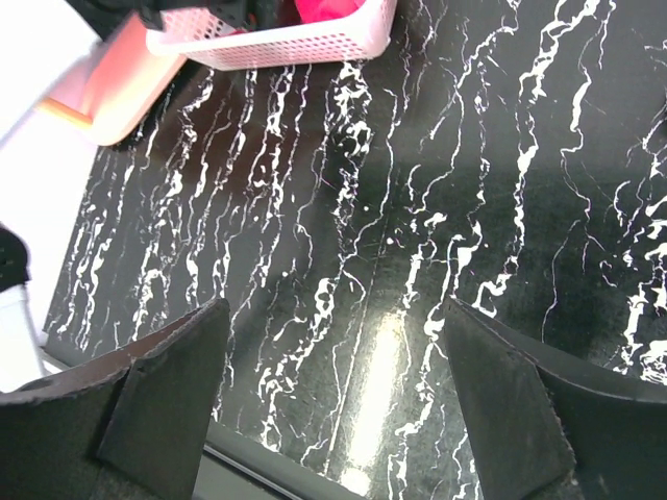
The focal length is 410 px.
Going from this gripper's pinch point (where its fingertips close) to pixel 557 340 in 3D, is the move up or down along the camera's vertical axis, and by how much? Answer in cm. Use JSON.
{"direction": "down", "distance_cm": 5.5}

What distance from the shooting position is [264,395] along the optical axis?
1.558ft

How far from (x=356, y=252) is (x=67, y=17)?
32.3 cm

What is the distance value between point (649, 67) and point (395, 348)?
1.130ft

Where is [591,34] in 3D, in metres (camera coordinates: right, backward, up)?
(0.242, -0.385, 0.210)

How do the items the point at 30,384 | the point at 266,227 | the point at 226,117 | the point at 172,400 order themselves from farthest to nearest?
the point at 226,117 → the point at 266,227 → the point at 172,400 → the point at 30,384

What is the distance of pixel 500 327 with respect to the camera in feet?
0.358

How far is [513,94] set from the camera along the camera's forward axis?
408 millimetres

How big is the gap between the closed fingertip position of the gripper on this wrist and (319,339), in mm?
316

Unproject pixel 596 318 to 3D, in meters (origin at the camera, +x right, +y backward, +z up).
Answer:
(0.218, -0.340, -0.054)

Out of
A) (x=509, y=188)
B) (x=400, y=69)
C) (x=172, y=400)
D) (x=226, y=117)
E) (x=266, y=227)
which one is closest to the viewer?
(x=172, y=400)

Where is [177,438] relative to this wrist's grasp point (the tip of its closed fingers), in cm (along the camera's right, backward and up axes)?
(-3.8, 4.8, -2.7)

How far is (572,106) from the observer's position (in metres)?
0.380

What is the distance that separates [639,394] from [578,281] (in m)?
0.331

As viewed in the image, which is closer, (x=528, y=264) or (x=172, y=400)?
(x=172, y=400)

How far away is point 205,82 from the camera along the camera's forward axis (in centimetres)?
63.1

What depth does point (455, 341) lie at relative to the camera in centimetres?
13.3

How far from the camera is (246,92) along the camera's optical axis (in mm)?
586

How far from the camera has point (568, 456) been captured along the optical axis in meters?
0.068

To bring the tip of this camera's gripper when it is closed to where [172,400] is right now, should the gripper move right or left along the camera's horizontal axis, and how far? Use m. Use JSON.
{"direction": "left", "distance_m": 0.038}

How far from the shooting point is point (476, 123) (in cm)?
42.0

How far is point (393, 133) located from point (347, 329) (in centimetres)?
22.5

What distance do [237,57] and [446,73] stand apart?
27.7 centimetres

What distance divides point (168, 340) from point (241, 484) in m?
0.441

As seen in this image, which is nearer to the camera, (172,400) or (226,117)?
(172,400)

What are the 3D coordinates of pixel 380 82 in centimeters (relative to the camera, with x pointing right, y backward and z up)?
(5.1, -48.4, 20.4)

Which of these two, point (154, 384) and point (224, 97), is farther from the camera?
point (224, 97)
